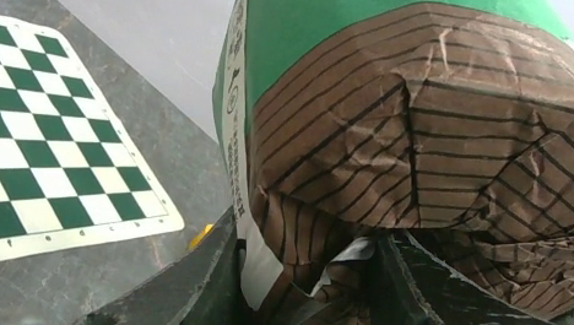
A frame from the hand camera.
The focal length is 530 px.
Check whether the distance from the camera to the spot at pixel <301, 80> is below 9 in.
yes

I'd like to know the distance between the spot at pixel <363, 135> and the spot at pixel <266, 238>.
1.2 in

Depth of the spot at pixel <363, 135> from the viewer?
3.6 in

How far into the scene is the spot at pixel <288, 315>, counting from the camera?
4.5 in

